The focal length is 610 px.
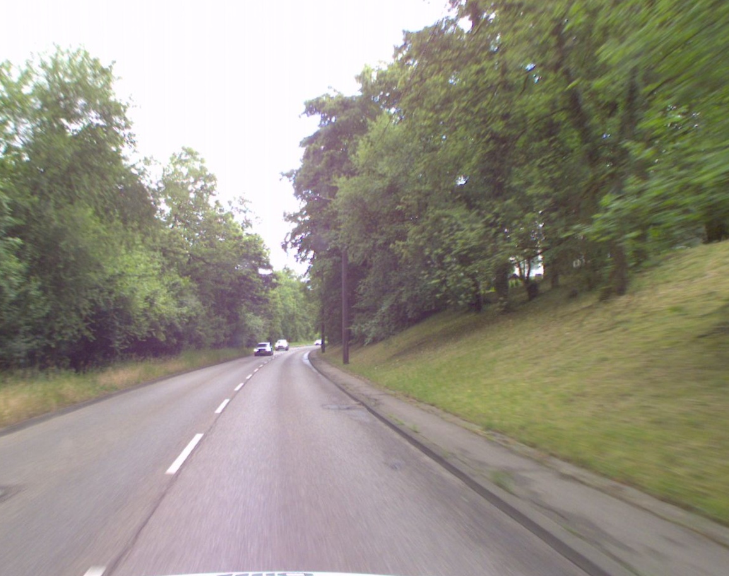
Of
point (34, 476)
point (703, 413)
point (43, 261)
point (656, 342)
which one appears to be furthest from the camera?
point (43, 261)

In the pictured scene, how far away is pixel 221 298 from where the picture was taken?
6002 centimetres

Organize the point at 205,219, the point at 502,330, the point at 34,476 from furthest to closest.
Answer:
the point at 205,219, the point at 502,330, the point at 34,476

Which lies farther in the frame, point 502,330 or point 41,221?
point 502,330

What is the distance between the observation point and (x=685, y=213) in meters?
9.75

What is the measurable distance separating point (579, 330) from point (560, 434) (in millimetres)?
7882

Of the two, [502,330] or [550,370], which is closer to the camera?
[550,370]

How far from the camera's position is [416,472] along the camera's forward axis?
7105 mm

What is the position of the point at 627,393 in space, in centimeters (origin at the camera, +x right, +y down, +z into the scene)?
(361, 152, 944)

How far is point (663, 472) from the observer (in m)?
5.99

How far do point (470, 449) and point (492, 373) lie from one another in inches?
259

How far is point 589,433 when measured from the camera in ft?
25.8

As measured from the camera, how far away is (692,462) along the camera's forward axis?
238 inches

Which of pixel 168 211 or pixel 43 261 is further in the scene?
pixel 168 211

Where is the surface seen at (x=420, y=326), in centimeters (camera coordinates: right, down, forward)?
(279, 222, 3531)

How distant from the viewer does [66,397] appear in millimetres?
13384

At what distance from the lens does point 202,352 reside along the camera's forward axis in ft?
131

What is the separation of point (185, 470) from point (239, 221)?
7050 centimetres

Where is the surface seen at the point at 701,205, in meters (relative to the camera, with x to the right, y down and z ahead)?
(4.39, -1.04, 9.36)

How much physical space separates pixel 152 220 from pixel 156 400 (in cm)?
568

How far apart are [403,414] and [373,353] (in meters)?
21.7

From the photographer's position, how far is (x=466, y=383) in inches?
561

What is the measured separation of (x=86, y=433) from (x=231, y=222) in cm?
5520
